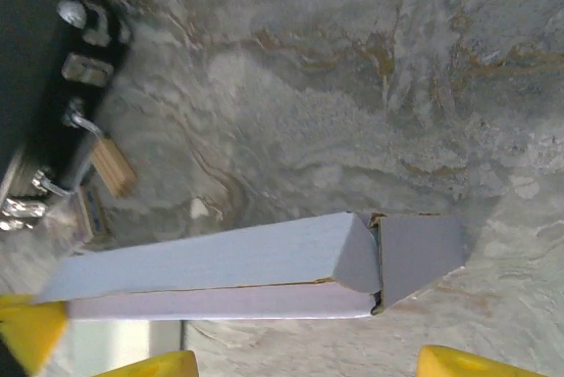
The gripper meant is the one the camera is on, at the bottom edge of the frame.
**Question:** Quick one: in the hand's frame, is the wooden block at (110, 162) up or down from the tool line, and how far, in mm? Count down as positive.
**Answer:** 50

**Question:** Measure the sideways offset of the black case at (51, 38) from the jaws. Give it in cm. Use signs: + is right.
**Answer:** -22.5

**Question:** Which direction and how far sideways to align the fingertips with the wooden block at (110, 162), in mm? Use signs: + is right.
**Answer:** -195

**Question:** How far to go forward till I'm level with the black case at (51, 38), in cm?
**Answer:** 31.8

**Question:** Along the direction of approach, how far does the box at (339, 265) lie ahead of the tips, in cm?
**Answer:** 3.0

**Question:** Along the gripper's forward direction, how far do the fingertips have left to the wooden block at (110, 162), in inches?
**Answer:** 12.5

